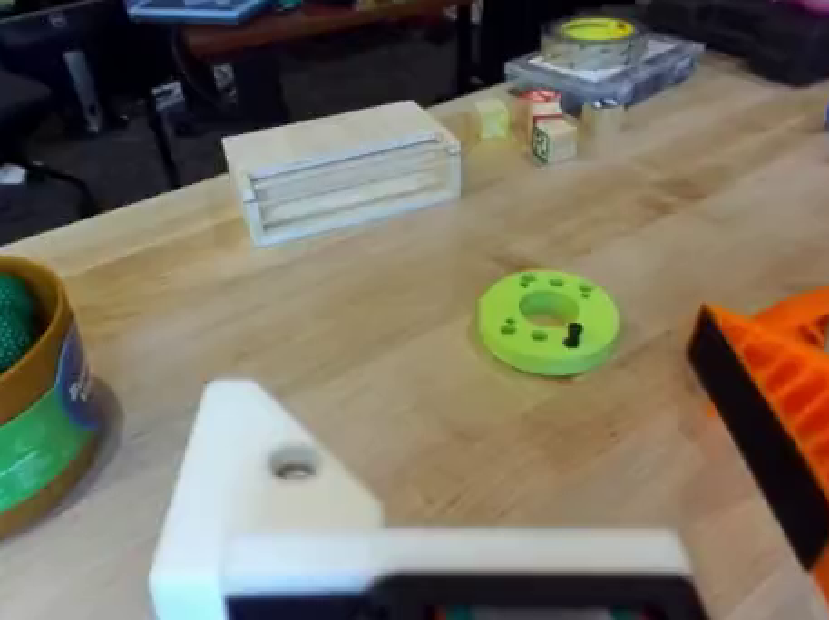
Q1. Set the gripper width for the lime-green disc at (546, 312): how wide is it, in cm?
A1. The lime-green disc at (546, 312) has a width of 8.7 centimetres.

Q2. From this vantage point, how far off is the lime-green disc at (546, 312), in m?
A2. Relative to the camera, the lime-green disc at (546, 312) sits at a depth of 0.446 metres.

